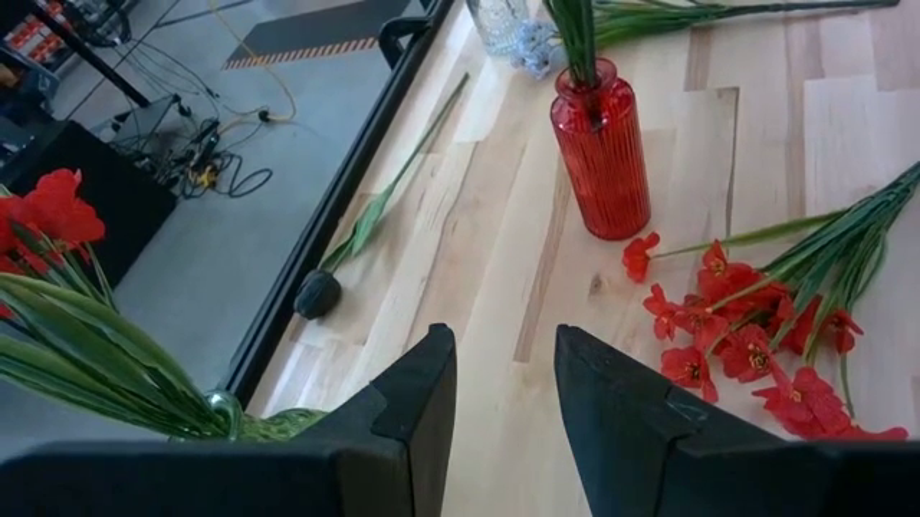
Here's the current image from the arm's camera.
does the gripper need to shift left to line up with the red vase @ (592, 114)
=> No
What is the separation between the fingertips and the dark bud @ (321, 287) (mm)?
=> About 332 mm.
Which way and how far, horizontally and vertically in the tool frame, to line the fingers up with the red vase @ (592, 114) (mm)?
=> Move 63 mm to the right and 45 mm up.
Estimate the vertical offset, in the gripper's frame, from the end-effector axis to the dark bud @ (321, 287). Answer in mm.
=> The up/down move of the end effector in its own frame that lines it up with the dark bud @ (321, 287) is 106 mm down.
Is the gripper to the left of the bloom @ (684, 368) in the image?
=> Yes
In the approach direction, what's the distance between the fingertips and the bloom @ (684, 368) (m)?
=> 0.118 m along the approach axis.
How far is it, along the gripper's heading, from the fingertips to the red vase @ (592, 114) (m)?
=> It's 0.184 m.
